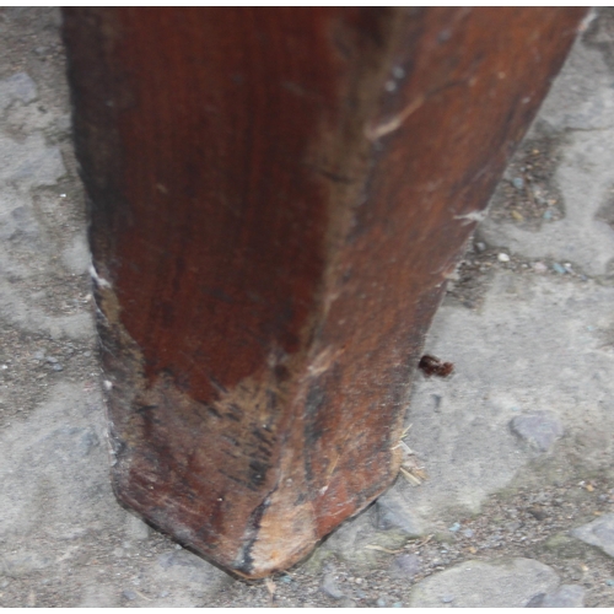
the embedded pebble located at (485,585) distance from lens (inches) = 11.6
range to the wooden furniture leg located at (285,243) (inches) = 8.5
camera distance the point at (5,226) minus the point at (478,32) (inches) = 6.4
